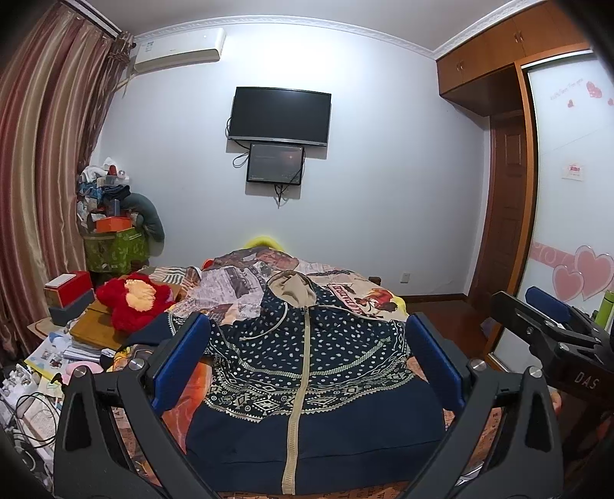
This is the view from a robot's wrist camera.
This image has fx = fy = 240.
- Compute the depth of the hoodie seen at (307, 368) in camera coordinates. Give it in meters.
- 0.469 m
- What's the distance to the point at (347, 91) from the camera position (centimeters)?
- 159.8 cm
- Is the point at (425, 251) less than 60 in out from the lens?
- No
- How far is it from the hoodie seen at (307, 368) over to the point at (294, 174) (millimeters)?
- 1429 mm
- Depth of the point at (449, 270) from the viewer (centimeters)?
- 211.3 cm
